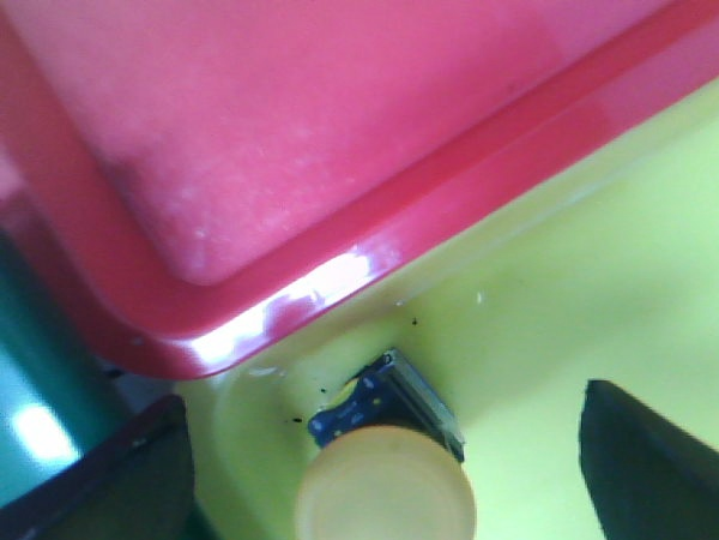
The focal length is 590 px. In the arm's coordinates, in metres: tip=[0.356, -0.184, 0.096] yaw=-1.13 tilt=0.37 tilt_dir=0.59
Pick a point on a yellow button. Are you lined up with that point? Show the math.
Yellow button: at (386, 497)
Spot straight below the gripper: (391, 431)
Error right in the image ~ -0.002 m
Error up in the image ~ -0.013 m
Image right, in the arm's axes = (cos(yaw), sin(yaw)) = (cos(-1.13), sin(-1.13)) = (0.427, -0.904)
Image up, in the arm's axes = (-sin(yaw), cos(yaw)) = (0.904, 0.427)
Move = error right * image right + error up * image up = -0.002 * (0.427, -0.904) + (-0.013) * (0.904, 0.427) = (-0.013, -0.004) m
Target = tip + move = (0.356, -0.184) + (-0.013, -0.004) = (0.343, -0.188) m
Distance to move = sqrt((-0.013)**2 + (-0.004)**2) = 0.014 m
Lined up (within 0.02 m)? 0.014 < 0.02, so yes
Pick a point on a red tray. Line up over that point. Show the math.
Red tray: at (301, 133)
Spot straight below the gripper: (391, 431)
Error right in the image ~ -0.029 m
Error up in the image ~ 0.077 m
Image right, in the arm's axes = (cos(yaw), sin(yaw)) = (cos(-1.13), sin(-1.13)) = (0.427, -0.904)
Image up, in the arm's axes = (-sin(yaw), cos(yaw)) = (0.904, 0.427)
Move = error right * image right + error up * image up = -0.029 * (0.427, -0.904) + 0.077 * (0.904, 0.427) = (0.057, 0.059) m
Target = tip + move = (0.356, -0.184) + (0.057, 0.059) = (0.413, -0.125) m
Distance to move = sqrt(0.057**2 + 0.059**2) = 0.082 m
Lined up before the move (within 0.02 m)? 0.082 >= 0.02, so no
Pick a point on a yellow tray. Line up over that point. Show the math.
Yellow tray: at (623, 301)
Spot straight below the gripper: (391, 431)
Error right in the image ~ 0.071 m
Error up in the image ~ 0.021 m
Image right, in the arm's axes = (cos(yaw), sin(yaw)) = (cos(-1.13), sin(-1.13)) = (0.427, -0.904)
Image up, in the arm's axes = (-sin(yaw), cos(yaw)) = (0.904, 0.427)
Move = error right * image right + error up * image up = 0.071 * (0.427, -0.904) + 0.021 * (0.904, 0.427) = (0.049, -0.055) m
Target = tip + move = (0.356, -0.184) + (0.049, -0.055) = (0.405, -0.239) m
Distance to move = sqrt(0.049**2 + (-0.055)**2) = 0.074 m
Lined up before the move (within 0.02 m)? 0.074 >= 0.02, so no
